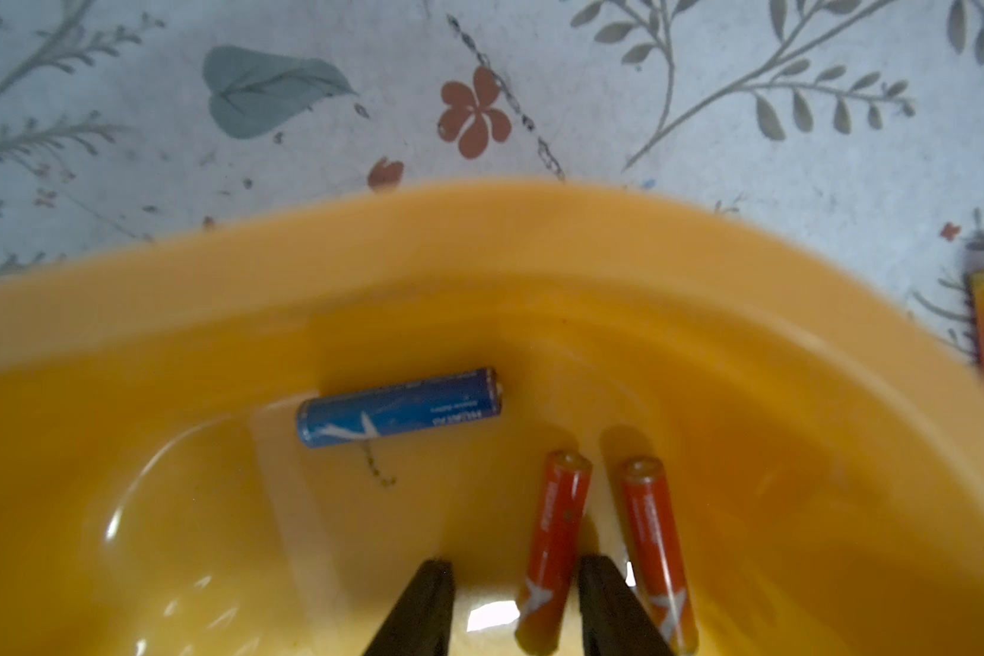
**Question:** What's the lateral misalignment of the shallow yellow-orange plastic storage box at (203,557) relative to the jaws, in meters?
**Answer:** Best guess: 0.074 m to the left.

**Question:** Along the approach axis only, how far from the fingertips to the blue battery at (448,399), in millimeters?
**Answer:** It's 6 mm.

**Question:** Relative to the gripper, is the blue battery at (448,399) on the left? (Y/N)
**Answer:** Y

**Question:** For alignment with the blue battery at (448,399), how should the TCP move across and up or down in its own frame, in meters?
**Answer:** It's 0.016 m to the left and 0.043 m up in the gripper's frame.

